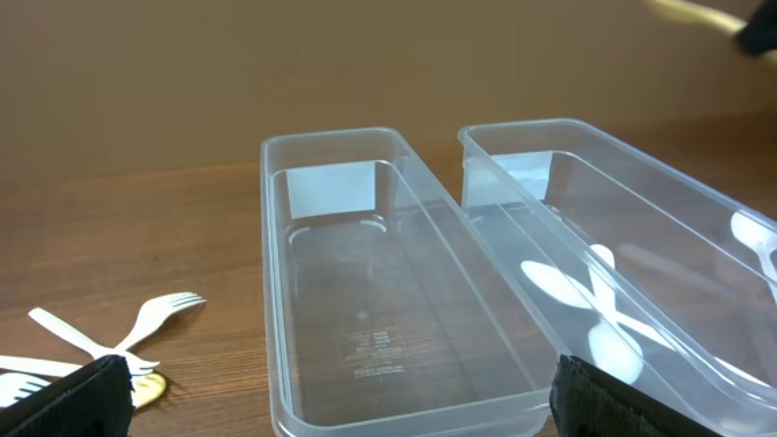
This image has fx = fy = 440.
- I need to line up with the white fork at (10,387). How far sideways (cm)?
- left by 22.1 cm
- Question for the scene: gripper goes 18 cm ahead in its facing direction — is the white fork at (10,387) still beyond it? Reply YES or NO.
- NO
